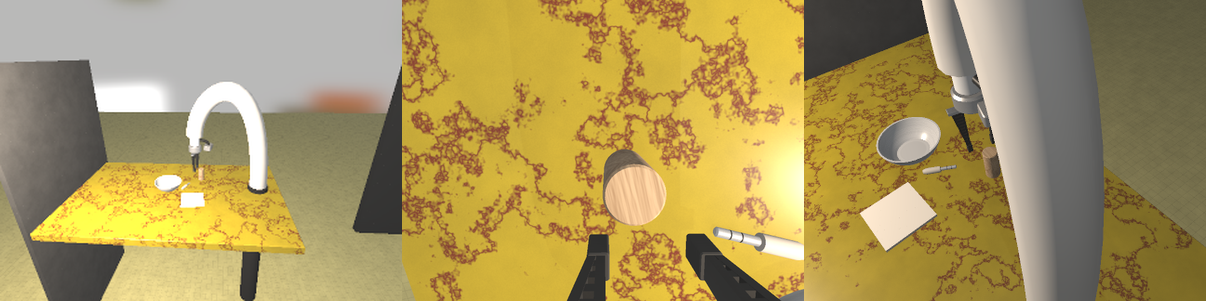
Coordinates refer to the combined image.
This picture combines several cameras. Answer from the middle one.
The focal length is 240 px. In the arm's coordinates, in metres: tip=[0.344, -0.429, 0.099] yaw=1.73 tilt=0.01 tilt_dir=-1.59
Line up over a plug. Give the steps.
Plug: at (764, 243)
Spot straight below the gripper: (634, 206)
Offset right in the image ≈ 0.081 m
Offset up in the image ≈ -0.021 m
Image right, in the arm's axes = (cos(yaw), sin(yaw)) = (cos(1.73), sin(1.73)) = (-0.159, 0.987)
Image up, in the arm's axes = (-sin(yaw), cos(yaw)) = (-0.987, -0.159)
Move = offset right × image right + offset up × image up = 0.081 × (-0.159, 0.987) + (-0.021) × (-0.987, -0.159) = (0.008, 0.083) m
New position = tip + move = (0.344, -0.429) + (0.008, 0.083) = (0.352, -0.346) m
Distance to move = √(0.008² + 0.083²) = 0.083 m
Lined up before the move (within 0.02 m)? 0.083 ≥ 0.02, so no
